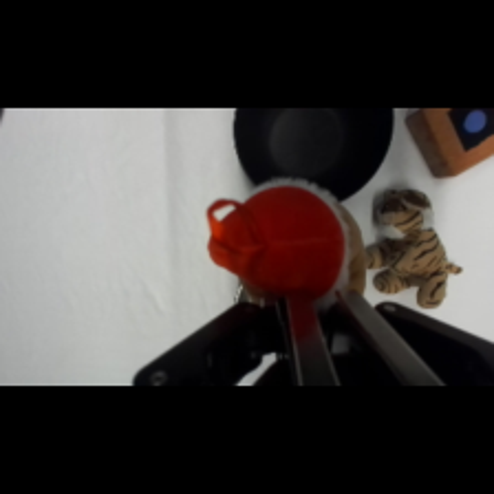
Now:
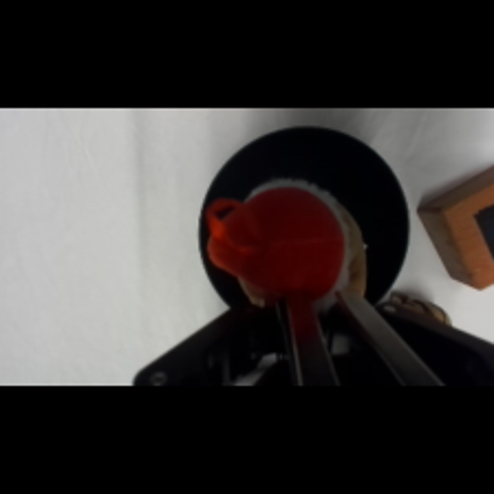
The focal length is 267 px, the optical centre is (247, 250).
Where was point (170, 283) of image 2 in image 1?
[206, 190]
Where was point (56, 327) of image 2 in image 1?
[115, 231]
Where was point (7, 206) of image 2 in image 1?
[80, 131]
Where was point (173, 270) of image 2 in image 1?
[208, 178]
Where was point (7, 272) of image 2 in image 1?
[78, 186]
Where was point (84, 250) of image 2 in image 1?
[139, 165]
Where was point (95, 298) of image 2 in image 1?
[147, 205]
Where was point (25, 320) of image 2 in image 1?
[91, 226]
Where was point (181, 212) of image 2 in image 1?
[216, 130]
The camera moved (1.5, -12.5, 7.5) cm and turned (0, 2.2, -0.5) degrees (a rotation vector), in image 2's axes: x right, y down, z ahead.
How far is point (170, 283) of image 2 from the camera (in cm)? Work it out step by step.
Match in image 1: (206, 190)
Lens distortion: small
Corrected for the turn = (206, 190) rotated by (0, -2.2, 0.5) degrees = (196, 189)
Parallax in y = 189 − 283 = -94 px
Pixels from centre = 189 − 250 = -61 px
Depth = (focal length × move down − pixels from centre × move ahead) / parallax = (267 × (-12.5) − (-61) × 7.5) / (-94) = (-3337.5 − (-457.5)) / (-94) = -2880 / (-94) = 30.6 cm
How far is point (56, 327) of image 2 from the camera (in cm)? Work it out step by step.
Match in image 1: (115, 231)
Lens distortion: small
Corrected for the turn = (115, 231) rotated by (0, -2.2, 0.5) degrees = (102, 229)
Parallax in y = 229 − 327 = -98 px
Pixels from centre = 229 − 250 = -21 px
Depth = (focal length × move down − pixels from centre × move ahead) / parallax = (267 × (-12.5) − (-21) × 7.5) / (-98) = (-3337.5 − (-157.5)) / (-98) = -3180 / (-98) = 32.4 cm
